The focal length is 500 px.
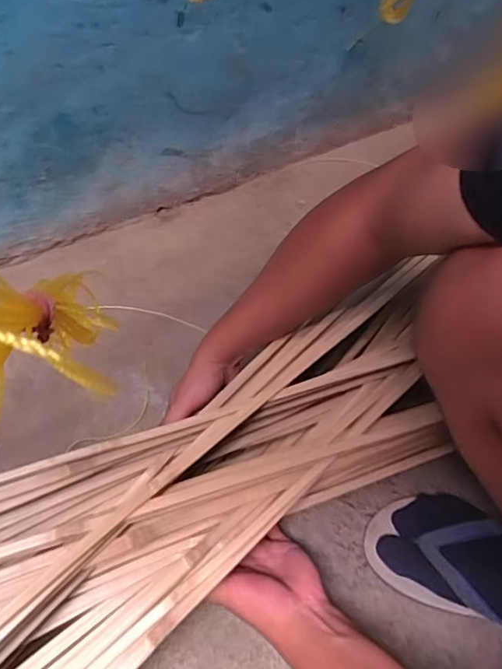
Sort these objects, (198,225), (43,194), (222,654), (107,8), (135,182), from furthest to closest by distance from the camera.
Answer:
(198,225) > (135,182) > (43,194) > (222,654) > (107,8)

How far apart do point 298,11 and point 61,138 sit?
1.191ft

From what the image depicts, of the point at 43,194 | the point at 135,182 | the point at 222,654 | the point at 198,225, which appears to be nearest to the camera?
the point at 222,654

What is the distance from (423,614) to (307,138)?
72.2 cm

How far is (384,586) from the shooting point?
609mm

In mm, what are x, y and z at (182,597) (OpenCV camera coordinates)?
(-58, 213, 435)

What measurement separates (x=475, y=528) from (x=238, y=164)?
615 mm

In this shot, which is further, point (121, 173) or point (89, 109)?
point (121, 173)

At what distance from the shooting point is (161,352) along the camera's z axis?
2.340 ft

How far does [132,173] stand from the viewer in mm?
732

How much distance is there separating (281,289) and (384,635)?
15.44 inches

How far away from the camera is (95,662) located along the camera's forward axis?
0.423 metres

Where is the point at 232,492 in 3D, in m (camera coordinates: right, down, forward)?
(-0.019, 0.138, 0.470)

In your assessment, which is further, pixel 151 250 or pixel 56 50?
pixel 151 250

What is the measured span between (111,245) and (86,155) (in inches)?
6.34

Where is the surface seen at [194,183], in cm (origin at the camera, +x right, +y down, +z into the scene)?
(-9.6, -25.6, 81.4)

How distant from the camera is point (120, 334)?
2.341 feet

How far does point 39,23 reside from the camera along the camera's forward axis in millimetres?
478

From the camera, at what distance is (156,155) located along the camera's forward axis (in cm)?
72.7

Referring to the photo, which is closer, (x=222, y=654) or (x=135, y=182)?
(x=222, y=654)

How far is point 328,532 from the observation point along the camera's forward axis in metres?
0.631

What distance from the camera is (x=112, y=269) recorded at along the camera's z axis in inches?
29.95

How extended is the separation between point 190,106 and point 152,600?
594 millimetres
